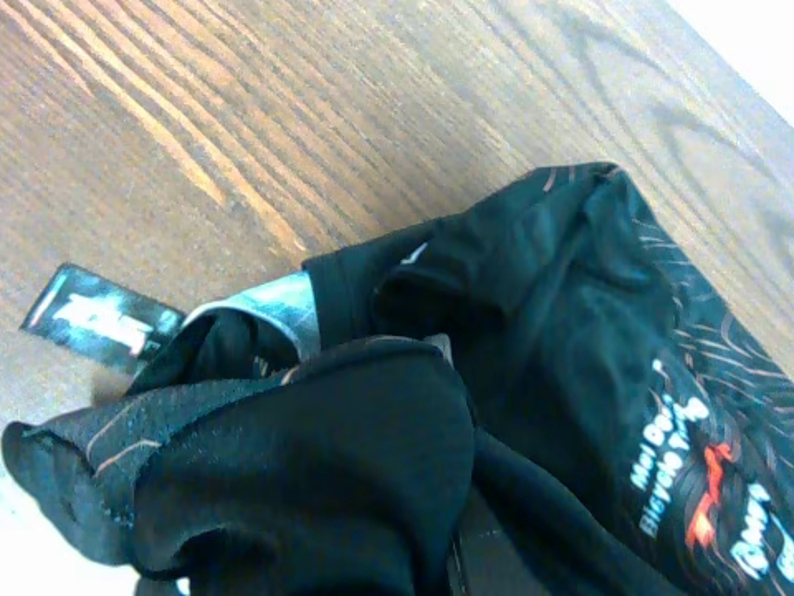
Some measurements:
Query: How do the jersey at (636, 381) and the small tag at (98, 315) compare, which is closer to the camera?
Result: small tag
